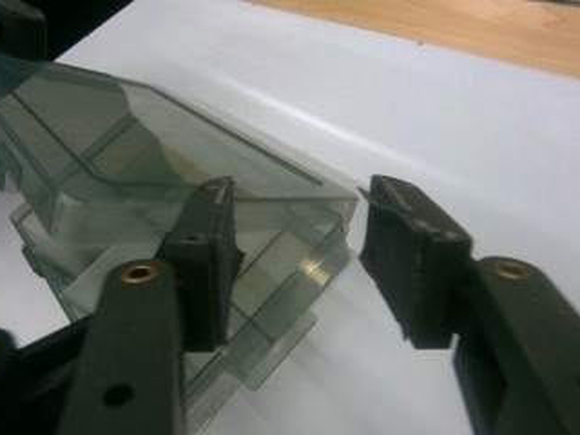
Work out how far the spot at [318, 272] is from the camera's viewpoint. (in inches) about 7.7 in
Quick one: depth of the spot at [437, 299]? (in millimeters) about 80 mm
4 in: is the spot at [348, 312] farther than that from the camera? yes
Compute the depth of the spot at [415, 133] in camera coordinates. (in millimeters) about 258 mm
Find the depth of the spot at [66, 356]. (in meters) about 0.065 m
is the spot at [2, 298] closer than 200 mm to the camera no
